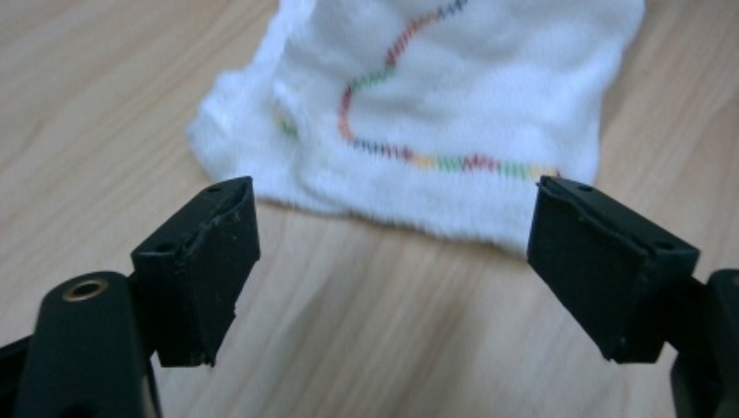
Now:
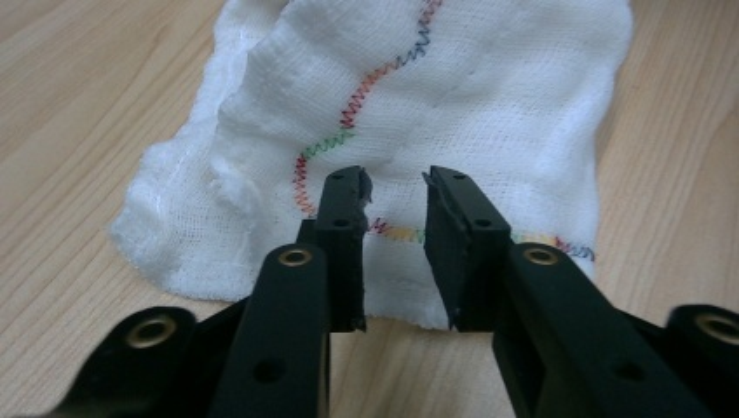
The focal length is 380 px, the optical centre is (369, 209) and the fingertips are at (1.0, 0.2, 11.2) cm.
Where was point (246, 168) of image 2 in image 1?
[301, 94]
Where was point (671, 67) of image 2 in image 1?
[681, 59]
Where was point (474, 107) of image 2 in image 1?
[497, 62]
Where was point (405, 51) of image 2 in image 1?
[446, 4]
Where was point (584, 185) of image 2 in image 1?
[588, 137]
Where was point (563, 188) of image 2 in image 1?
[567, 135]
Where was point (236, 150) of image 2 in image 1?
[294, 78]
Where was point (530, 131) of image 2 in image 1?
[543, 86]
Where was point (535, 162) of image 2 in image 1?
[545, 111]
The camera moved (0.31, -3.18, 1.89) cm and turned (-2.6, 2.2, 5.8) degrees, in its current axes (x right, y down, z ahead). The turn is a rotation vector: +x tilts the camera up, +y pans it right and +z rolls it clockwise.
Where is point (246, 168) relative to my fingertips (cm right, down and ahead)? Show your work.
In image 1: (301, 94)
Lens distortion: small
Without the rotation = (301, 94) rotated by (2.6, -2.2, -5.8) degrees = (272, 82)
Disparity in y = 82 − 168 = -86 px
Pixels from centre = 82 − 209 = -127 px
Depth = (focal length × move down − pixels from centre × move ahead) / disparity = (380 × (-3.18) − (-127) × 1.89) / (-86) = (-1208.4 − (-240.03)) / (-86) = -968.37 / (-86) = 11.3 cm
Right of the camera = (x − centre x) × depth / focal length = (246 − 369) × 11.3 / 380 = -3.7 cm
Down from the camera = (y − centre y) × depth / focal length = (168 − 209) × 11.3 / 380 = -1.2 cm
Offset = (right, down, depth) − fingertips = (-3.7, -1.2, 11.3) − (1.0, 0.2, 11.2) = (-4.7, -1.4, 0.1) cm
Would the fingertips close on that exact spot? maybe
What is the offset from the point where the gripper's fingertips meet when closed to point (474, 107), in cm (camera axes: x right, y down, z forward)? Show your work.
In image 1: (497, 62)
Lens distortion: small
Without the rotation = (497, 62) rotated by (2.6, -2.2, -5.8) degrees = (467, 32)
Disparity in y = 32 − 107 = -75 px
Pixels from centre = 32 − 209 = -177 px
Depth = (focal length × move down − pixels from centre × move ahead) / disparity = (380 × (-3.18) − (-177) × 1.89) / (-75) = (-1208.4 − (-334.53)) / (-75) = -873.87 / (-75) = 11.7 cm
Right of the camera = (x − centre x) × depth / focal length = (474 − 369) × 11.7 / 380 = 3.2 cm
Down from the camera = (y − centre y) × depth / focal length = (107 − 209) × 11.7 / 380 = -3.1 cm
Offset = (right, down, depth) − fingertips = (3.2, -3.1, 11.7) − (1.0, 0.2, 11.2) = (2.2, -3.3, 0.5) cm
Would the fingertips close on that exact spot? no
